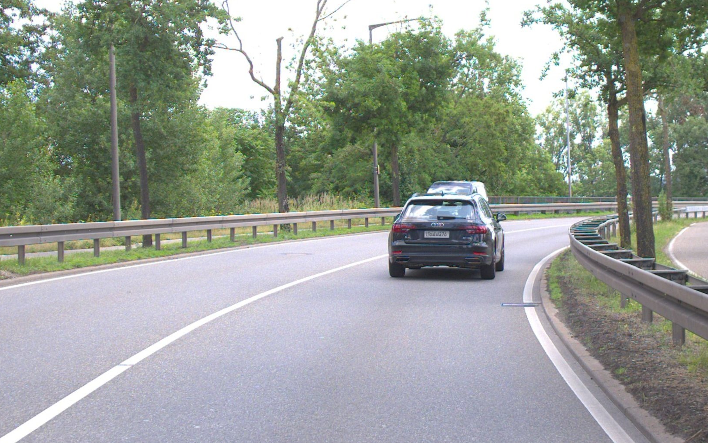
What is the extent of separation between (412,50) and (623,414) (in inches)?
1914

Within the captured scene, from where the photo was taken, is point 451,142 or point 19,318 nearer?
point 19,318

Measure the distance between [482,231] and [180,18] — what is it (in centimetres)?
1152

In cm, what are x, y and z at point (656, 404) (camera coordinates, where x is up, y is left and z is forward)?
(-121, -202, 990)

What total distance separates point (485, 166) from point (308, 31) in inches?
1219

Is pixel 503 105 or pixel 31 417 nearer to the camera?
pixel 31 417

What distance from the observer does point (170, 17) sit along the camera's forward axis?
3203cm

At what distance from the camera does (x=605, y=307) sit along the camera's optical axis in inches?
678

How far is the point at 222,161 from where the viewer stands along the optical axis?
177 ft

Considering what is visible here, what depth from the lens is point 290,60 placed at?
45823 millimetres

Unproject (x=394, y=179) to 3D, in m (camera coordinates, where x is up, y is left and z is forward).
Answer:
(1.93, -1.84, 68.31)

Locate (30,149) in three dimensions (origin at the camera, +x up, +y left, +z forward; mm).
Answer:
(2071, 9299, 42771)

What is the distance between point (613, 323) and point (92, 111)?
32875 mm

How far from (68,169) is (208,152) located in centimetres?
457

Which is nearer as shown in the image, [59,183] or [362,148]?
[59,183]

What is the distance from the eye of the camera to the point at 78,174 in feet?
151

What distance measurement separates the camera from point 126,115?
40.7 m

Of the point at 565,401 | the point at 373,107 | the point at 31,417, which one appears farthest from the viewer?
the point at 373,107

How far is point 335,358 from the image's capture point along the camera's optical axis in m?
13.0

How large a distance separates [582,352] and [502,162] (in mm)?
61080

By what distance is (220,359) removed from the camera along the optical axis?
12.8 meters

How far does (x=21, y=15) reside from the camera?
59.2m

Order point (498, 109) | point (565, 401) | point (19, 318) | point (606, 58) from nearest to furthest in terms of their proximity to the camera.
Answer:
1. point (565, 401)
2. point (19, 318)
3. point (606, 58)
4. point (498, 109)
